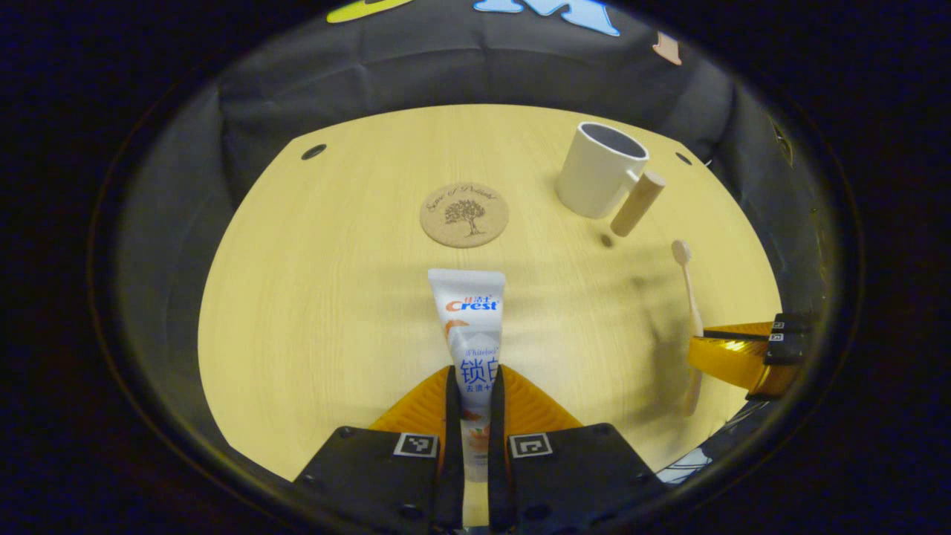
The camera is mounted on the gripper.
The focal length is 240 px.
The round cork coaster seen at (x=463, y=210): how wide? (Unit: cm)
about 9.3 cm

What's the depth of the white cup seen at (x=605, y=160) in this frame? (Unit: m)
about 0.179 m

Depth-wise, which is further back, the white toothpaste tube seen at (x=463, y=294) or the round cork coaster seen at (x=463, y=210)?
the round cork coaster

